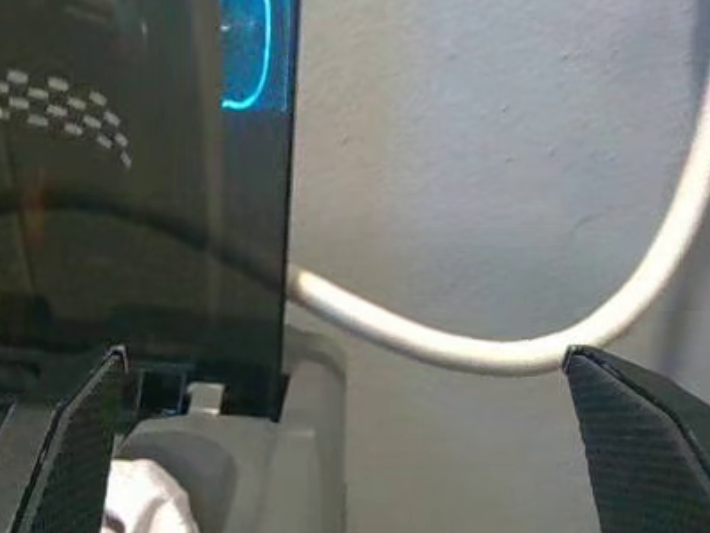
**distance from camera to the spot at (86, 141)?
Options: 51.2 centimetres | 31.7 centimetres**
31.7 centimetres

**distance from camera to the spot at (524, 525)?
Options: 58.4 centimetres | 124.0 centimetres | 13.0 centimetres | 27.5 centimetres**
58.4 centimetres

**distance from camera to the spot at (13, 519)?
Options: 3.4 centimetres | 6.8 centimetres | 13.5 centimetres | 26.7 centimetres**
6.8 centimetres

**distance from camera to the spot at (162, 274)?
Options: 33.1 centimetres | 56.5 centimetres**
33.1 centimetres

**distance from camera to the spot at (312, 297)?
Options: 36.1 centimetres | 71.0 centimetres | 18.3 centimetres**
36.1 centimetres

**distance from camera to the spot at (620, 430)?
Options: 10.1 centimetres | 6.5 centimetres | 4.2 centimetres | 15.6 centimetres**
10.1 centimetres

